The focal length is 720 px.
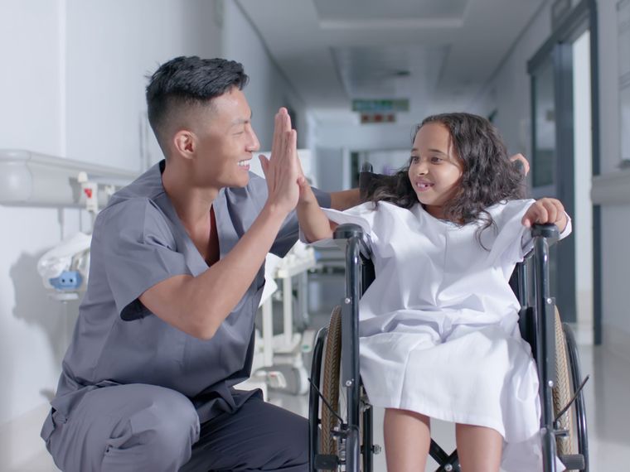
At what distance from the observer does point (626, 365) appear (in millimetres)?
3445

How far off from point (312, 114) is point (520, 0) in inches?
269

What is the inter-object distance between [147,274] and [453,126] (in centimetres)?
75

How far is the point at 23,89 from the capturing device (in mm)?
2220

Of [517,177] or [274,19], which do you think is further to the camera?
[274,19]

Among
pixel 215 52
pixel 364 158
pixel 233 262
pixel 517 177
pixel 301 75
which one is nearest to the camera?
pixel 233 262

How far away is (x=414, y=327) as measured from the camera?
4.45 ft

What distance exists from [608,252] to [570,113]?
139 centimetres

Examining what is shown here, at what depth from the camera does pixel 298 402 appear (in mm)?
2904

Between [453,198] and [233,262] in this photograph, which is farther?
[453,198]

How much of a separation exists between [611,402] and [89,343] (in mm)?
2152

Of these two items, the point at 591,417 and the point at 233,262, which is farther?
the point at 591,417

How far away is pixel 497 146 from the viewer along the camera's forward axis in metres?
1.56

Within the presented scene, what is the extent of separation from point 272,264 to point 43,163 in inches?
34.7

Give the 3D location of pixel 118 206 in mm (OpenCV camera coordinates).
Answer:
(-339, -51, 1269)

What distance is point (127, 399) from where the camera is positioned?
1215 mm

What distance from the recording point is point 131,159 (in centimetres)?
335

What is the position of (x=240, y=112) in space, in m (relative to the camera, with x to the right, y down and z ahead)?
(-0.14, -0.23, 1.36)

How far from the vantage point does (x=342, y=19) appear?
20.2 ft

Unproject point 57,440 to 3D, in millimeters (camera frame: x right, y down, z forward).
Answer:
(-450, 358, 1297)

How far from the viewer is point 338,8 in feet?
19.1

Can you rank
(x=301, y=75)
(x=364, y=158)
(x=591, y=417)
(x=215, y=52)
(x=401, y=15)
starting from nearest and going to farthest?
(x=591, y=417) < (x=215, y=52) < (x=401, y=15) < (x=301, y=75) < (x=364, y=158)

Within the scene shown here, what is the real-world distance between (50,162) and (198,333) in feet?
4.39
